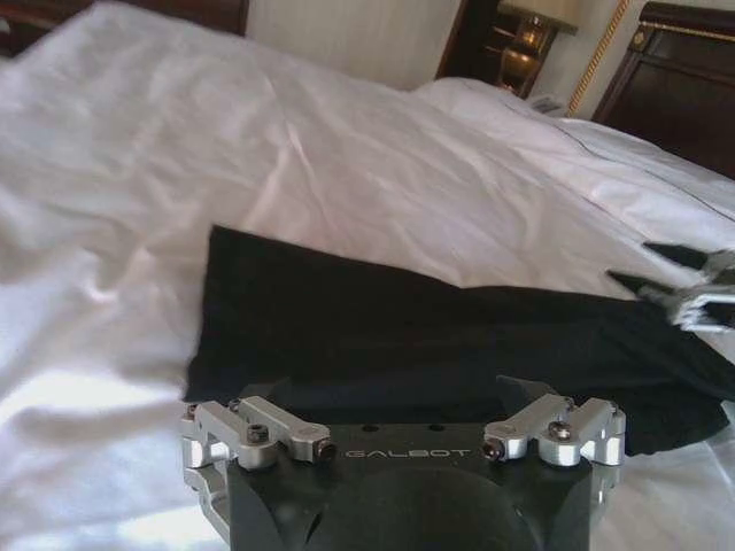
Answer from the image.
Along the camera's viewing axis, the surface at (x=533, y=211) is 30.3 inches out.
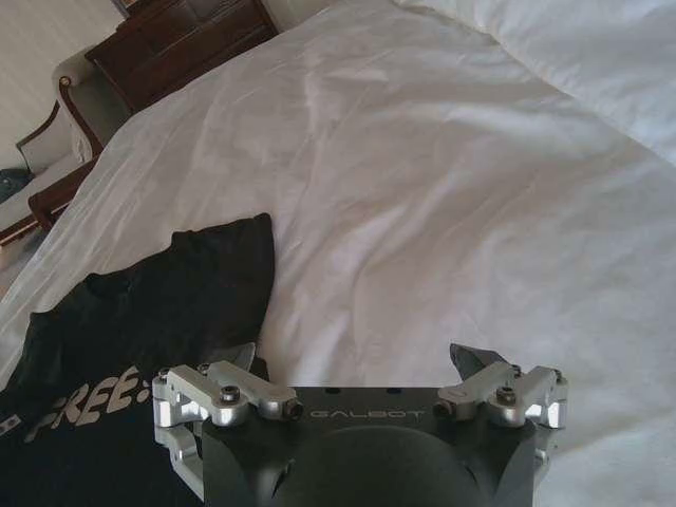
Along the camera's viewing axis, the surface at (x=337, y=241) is 17.4 inches out.
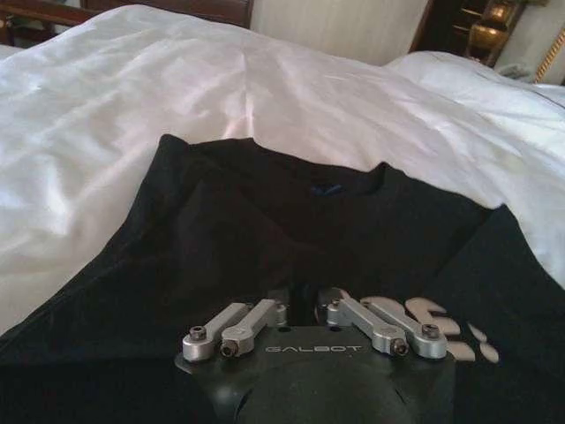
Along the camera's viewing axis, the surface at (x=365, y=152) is 19.6 inches out.
